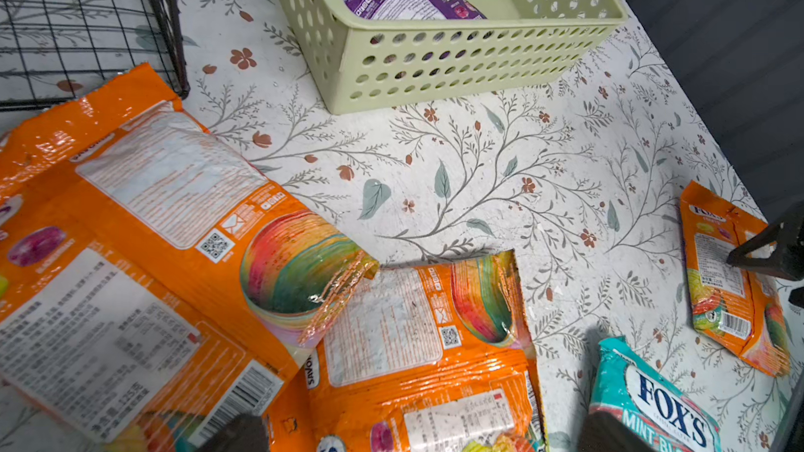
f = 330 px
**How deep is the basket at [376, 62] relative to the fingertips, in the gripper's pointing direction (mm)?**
approximately 169 mm

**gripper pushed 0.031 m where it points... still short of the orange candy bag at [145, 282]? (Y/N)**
Y

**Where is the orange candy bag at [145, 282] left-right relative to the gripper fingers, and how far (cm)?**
left 11.8 cm

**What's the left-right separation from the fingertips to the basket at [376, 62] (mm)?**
left 25 mm

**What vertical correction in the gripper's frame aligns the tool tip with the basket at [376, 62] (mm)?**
up 86 mm

